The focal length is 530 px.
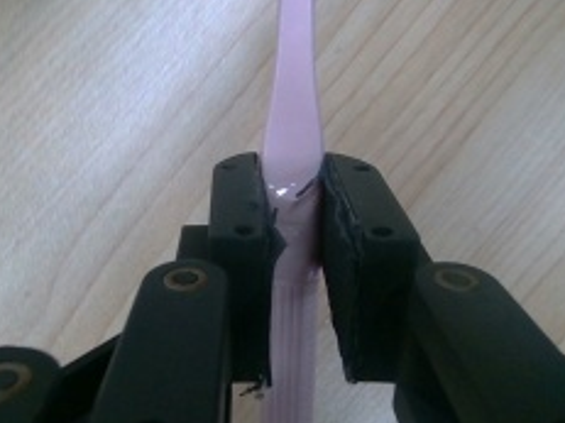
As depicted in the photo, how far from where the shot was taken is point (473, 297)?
0.075 m

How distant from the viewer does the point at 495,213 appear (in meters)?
0.177

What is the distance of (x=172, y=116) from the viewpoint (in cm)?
16.3

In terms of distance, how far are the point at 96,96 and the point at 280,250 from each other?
9.3cm

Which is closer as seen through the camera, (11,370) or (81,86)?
(11,370)

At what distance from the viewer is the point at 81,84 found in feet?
0.523

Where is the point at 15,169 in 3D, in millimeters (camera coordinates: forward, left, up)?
(159, 82, 13)

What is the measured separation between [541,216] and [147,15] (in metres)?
0.142

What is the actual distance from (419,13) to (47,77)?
0.386 feet

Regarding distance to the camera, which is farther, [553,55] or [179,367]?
[553,55]

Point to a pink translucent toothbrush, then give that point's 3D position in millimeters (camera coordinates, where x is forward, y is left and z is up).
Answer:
(294, 99), at (96, -2, 20)

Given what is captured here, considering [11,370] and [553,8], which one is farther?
[553,8]

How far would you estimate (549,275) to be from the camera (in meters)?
0.180

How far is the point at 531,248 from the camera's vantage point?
0.179 m

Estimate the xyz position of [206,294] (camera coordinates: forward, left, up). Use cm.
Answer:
(7.3, 1.1, -1.1)

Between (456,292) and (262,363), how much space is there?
0.032 m

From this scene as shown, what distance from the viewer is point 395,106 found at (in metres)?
0.171

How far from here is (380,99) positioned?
170mm
